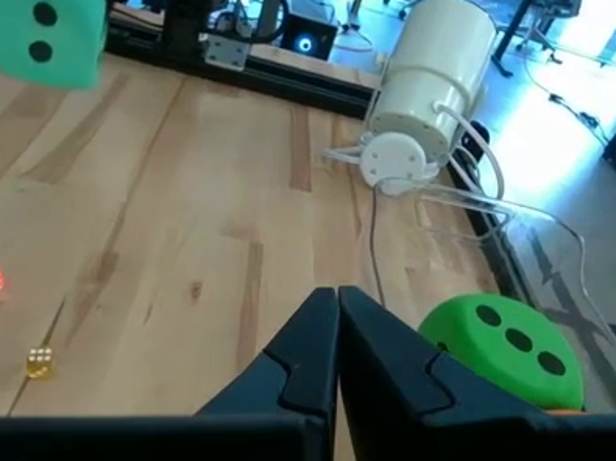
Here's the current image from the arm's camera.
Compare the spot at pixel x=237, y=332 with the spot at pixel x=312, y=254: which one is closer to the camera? spot at pixel x=237, y=332
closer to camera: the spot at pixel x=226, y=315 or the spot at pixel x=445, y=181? spot at pixel x=226, y=315
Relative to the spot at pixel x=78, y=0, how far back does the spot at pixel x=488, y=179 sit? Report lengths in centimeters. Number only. 27.1
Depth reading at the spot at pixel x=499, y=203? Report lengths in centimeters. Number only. 56.0
